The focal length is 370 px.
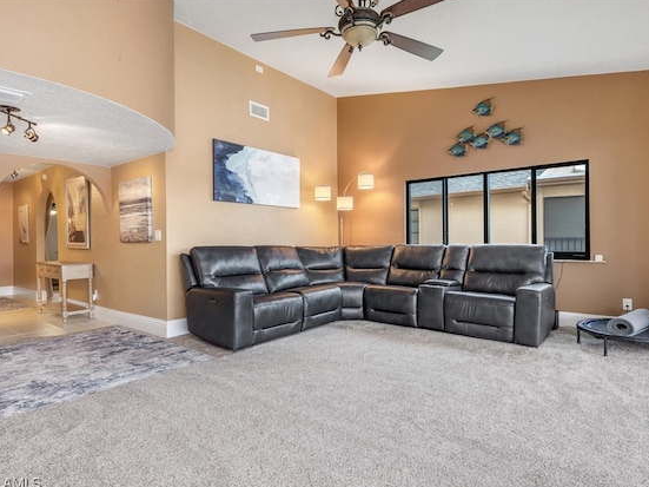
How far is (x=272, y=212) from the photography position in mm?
5553

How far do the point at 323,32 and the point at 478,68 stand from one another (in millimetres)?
2653

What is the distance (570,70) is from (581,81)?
0.79ft

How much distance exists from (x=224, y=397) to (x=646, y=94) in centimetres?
537

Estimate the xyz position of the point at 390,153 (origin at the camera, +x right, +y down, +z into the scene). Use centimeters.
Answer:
(110, -148, 612)

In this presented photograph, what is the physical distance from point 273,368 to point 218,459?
1293mm

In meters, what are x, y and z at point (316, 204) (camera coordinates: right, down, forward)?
(-0.13, -0.66, 6.32)

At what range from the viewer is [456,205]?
560 centimetres

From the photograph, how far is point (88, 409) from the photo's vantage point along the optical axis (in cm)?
241

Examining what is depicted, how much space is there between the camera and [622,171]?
4.24 m

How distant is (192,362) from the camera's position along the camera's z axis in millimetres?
3327

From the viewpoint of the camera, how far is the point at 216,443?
6.43 feet

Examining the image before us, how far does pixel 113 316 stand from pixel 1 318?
185 centimetres

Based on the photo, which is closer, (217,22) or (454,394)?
(454,394)

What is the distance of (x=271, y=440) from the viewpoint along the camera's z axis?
1976 millimetres

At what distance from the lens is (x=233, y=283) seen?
4.32m

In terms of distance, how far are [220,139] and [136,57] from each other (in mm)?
1672

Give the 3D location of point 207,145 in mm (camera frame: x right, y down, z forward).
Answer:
(-1447, -1217, 4676)

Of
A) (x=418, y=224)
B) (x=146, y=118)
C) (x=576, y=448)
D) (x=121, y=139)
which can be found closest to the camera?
(x=576, y=448)

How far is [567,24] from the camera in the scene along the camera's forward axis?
3.46 metres

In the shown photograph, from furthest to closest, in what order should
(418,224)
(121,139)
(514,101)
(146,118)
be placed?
1. (418,224)
2. (514,101)
3. (121,139)
4. (146,118)

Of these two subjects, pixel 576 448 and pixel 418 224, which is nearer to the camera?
pixel 576 448

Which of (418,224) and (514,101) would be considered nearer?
(514,101)
